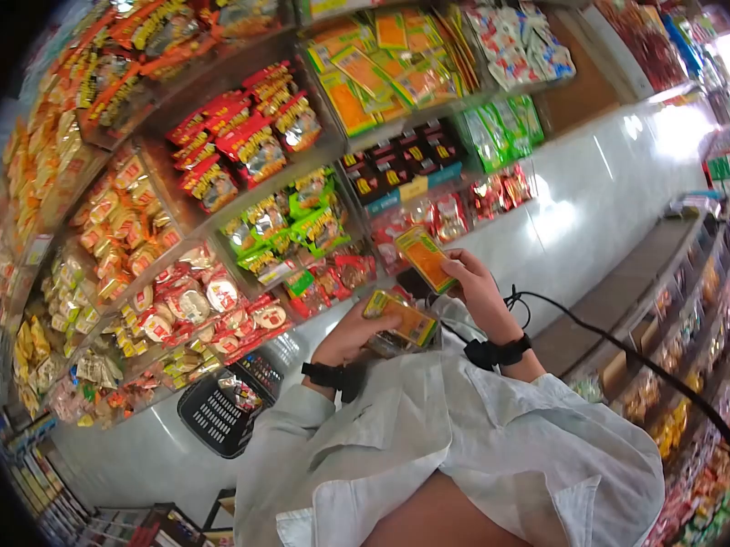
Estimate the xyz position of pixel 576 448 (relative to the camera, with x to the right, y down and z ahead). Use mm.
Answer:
(190, 161, 163)

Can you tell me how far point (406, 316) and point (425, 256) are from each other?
0.10 metres

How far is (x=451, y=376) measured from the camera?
344 millimetres

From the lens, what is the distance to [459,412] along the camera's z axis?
0.889 feet

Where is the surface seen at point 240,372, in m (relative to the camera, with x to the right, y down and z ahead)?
(-0.507, 0.393, 1.001)

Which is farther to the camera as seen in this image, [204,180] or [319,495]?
[204,180]

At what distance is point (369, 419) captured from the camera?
30.4 cm

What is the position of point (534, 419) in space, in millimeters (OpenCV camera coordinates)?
(173, 153, 223)

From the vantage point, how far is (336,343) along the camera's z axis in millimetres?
457

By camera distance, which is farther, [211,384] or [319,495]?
[211,384]

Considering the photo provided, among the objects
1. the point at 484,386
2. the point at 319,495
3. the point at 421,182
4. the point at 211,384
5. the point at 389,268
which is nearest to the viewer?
the point at 319,495

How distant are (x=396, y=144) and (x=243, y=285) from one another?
48.2cm

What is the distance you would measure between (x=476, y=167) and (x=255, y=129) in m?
0.51

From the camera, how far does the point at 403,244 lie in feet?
1.49

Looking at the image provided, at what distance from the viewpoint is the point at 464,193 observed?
2.466 feet

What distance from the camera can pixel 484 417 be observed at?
247 millimetres

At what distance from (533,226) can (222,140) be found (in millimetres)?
1635

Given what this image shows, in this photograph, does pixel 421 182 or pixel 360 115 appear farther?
pixel 421 182

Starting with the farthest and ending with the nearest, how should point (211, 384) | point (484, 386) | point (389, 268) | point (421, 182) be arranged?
point (211, 384), point (389, 268), point (421, 182), point (484, 386)

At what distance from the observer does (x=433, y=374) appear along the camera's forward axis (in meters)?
0.36

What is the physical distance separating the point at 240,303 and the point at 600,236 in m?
2.11

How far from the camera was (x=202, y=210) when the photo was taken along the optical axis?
1.503 feet

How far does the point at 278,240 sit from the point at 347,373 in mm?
330
